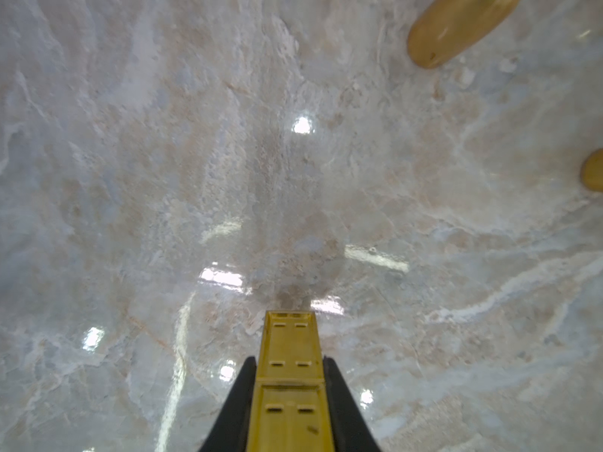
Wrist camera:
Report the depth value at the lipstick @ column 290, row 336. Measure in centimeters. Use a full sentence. The range from the camera to the lipstick @ column 290, row 336 is 9.8 centimeters.
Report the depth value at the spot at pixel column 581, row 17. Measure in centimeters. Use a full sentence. The range from the camera to the spot at pixel column 581, row 17 is 10.2 centimeters.
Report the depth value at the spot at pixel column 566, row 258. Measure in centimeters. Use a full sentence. The range from the camera to the spot at pixel column 566, row 258 is 12.5 centimeters.
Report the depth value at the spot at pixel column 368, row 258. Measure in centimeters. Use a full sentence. The range from the camera to the spot at pixel column 368, row 258 is 12.2 centimeters.
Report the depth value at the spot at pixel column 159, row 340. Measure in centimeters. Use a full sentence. The range from the camera to the spot at pixel column 159, row 340 is 13.0 centimeters.
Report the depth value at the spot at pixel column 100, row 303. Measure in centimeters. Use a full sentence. The range from the camera to the spot at pixel column 100, row 303 is 12.4 centimeters.
